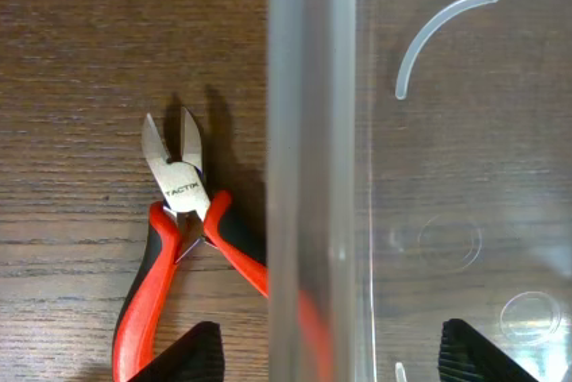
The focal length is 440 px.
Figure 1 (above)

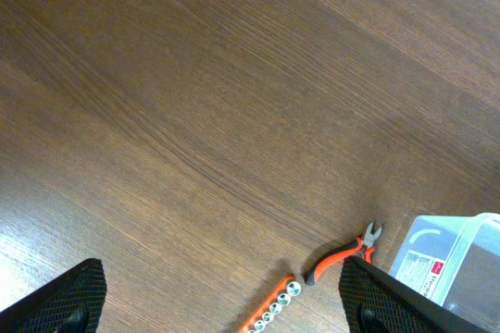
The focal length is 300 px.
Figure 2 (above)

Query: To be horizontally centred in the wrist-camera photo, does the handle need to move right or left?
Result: Left
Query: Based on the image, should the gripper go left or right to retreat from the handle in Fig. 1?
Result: Right
